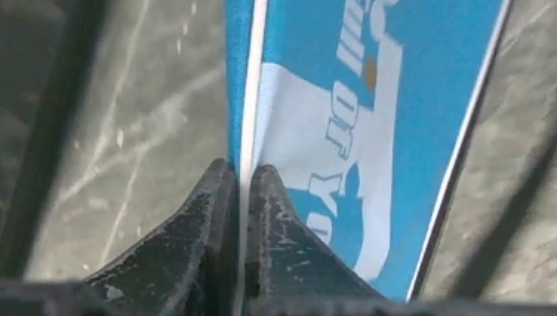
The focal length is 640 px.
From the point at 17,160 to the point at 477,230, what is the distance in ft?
0.76

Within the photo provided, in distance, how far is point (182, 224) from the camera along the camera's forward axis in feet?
0.34

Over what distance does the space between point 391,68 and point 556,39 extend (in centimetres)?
17.4

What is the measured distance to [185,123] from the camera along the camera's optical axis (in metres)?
0.31

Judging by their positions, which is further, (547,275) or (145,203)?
(547,275)

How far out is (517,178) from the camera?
0.34 m

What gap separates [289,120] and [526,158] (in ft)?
0.75

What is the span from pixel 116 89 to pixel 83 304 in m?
0.28

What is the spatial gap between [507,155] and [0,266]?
0.26 metres

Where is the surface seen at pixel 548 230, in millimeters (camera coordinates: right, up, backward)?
(146, -39, -351)

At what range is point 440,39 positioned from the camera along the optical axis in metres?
0.25

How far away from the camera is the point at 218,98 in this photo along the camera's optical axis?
0.31 meters

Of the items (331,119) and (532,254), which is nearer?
(331,119)

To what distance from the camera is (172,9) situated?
304 millimetres

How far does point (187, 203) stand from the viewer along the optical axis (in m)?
0.11

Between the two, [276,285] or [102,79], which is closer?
[276,285]

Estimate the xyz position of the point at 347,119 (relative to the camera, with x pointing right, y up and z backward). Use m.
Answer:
(0.020, 0.012, -0.188)

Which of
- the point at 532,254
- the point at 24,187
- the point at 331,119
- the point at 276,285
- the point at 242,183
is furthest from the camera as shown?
the point at 532,254

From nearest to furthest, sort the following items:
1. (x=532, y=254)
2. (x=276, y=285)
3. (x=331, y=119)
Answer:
(x=276, y=285)
(x=331, y=119)
(x=532, y=254)

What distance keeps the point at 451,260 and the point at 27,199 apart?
0.701 ft

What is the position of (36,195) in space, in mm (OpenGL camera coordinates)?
(-113, -17, -300)

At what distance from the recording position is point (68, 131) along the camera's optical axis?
0.30 m

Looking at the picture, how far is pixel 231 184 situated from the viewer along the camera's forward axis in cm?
12.5
